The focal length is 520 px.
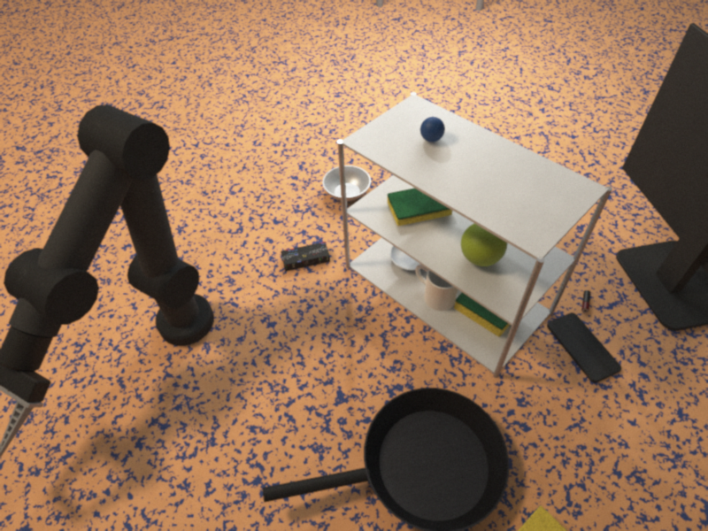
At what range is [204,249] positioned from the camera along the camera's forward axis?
1226 millimetres

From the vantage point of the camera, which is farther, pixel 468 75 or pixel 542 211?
pixel 468 75

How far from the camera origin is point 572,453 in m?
0.897

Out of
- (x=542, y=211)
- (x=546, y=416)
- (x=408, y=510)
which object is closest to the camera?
(x=542, y=211)

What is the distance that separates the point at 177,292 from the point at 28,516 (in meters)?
0.436

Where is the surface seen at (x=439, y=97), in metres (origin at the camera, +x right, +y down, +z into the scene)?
(0.264, -0.519, 1.597)

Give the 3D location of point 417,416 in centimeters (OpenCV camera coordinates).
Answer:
(11.6, 27.6, 94.4)

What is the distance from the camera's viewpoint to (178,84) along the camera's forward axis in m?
1.691

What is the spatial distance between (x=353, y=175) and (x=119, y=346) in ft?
2.260

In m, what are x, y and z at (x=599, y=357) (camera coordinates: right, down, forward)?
(0.477, 0.180, 1.003)

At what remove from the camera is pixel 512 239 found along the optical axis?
0.753m

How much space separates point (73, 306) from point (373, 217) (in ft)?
1.797

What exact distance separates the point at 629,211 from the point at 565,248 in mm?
218

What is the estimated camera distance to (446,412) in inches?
37.17

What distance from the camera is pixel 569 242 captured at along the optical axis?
1.204 metres

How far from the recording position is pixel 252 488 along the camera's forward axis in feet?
2.872

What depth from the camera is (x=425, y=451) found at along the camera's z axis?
902mm

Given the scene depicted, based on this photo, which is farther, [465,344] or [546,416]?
[465,344]

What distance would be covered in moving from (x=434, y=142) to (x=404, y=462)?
0.559m

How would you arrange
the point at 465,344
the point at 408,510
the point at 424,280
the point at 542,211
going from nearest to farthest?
the point at 542,211
the point at 408,510
the point at 465,344
the point at 424,280

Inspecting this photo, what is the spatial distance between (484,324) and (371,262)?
0.950 feet

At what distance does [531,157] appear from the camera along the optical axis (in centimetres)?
86.9
